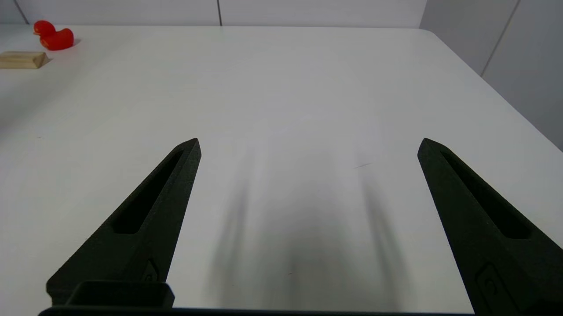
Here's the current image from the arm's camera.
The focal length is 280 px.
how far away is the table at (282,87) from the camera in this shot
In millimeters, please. 389
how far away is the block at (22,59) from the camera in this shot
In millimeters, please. 407
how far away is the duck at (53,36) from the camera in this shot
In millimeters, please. 445
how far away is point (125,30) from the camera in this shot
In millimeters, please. 524
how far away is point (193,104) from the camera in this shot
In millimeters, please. 356
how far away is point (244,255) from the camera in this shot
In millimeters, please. 218
